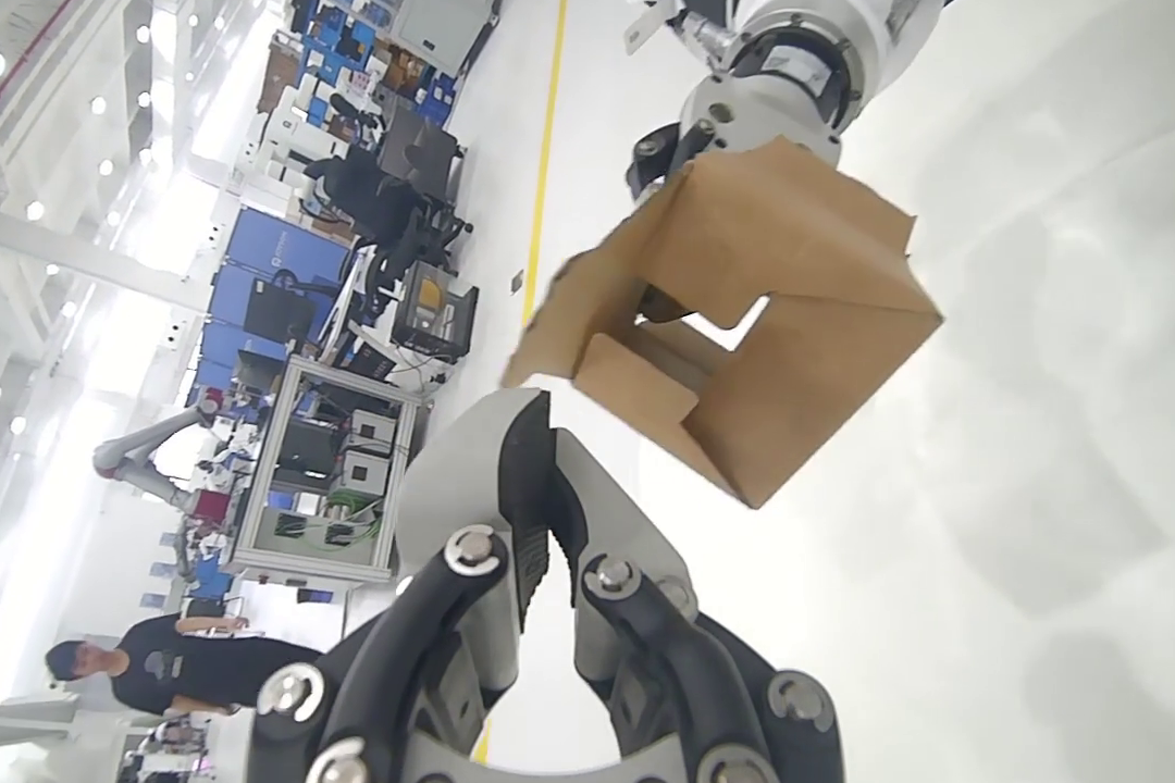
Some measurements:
* **estimated width of the carton:** 9.3 cm
